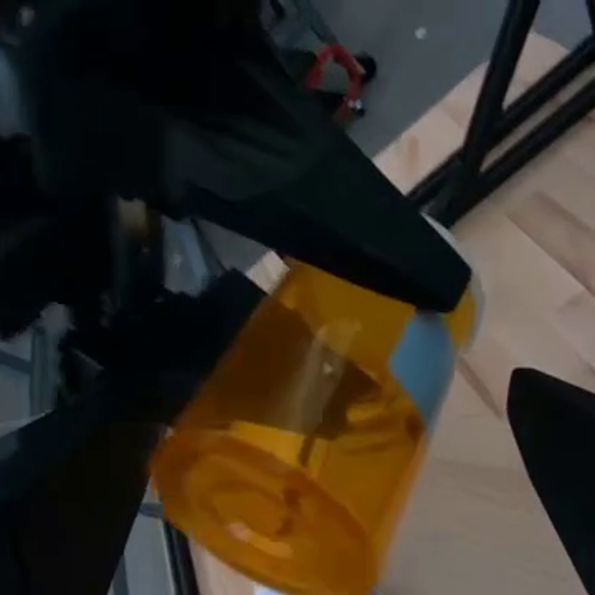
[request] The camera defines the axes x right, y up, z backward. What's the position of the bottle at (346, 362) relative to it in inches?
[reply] (0.3, -0.4, -3.7)
